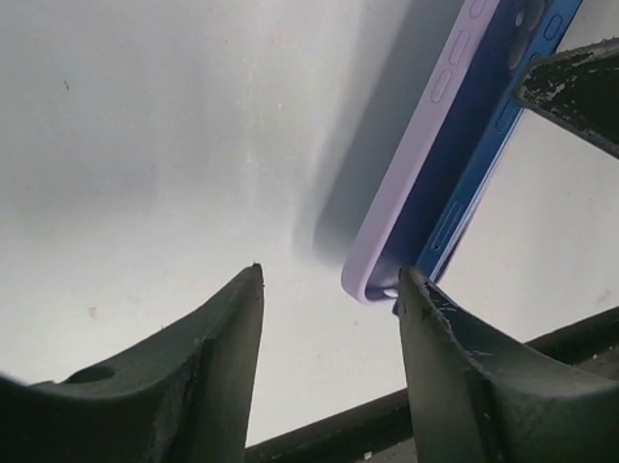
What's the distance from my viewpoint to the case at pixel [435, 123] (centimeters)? 18.2 cm
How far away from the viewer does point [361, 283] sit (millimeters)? 199 mm
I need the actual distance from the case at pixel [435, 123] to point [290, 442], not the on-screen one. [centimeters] 18.0 cm
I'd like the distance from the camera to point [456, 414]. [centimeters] 7.9 cm
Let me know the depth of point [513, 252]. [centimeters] 28.0 cm
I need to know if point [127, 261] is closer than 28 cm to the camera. Yep
